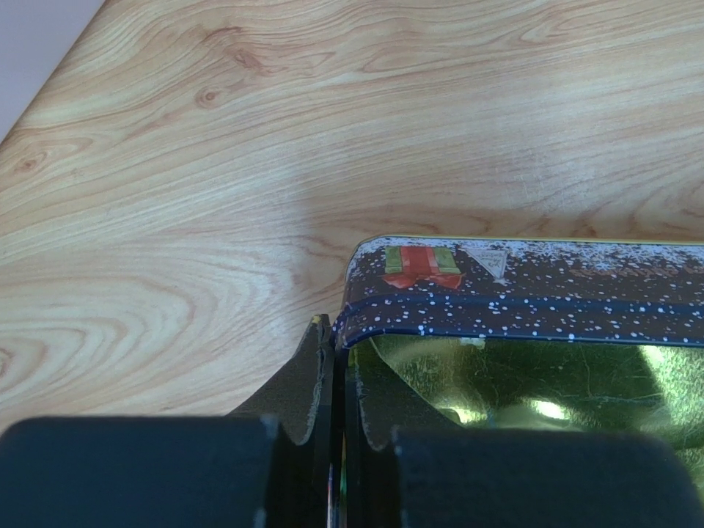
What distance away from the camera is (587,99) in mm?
164

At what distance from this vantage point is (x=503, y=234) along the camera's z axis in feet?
0.58

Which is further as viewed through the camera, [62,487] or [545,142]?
[545,142]

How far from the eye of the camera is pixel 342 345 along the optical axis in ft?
0.36

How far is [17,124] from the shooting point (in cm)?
17.4

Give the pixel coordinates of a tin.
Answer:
(572,294)

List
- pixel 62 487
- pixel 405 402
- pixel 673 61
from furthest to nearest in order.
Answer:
pixel 673 61
pixel 405 402
pixel 62 487

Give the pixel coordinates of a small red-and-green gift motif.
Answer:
[422, 268]

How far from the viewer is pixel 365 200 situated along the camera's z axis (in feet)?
0.58

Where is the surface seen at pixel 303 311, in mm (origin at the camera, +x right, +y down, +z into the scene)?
(-19, 19, 187)

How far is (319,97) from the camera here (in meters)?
0.17

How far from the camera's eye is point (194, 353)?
0.19 m

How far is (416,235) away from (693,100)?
0.10m

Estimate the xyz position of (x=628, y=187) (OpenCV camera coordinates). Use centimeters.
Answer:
(9.8, -2.7, 17.1)

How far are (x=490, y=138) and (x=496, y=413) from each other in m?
0.10

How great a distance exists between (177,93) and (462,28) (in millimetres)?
101

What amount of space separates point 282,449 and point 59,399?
208 mm

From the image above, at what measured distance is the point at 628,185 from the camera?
0.559 feet

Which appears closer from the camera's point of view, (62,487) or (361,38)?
(62,487)
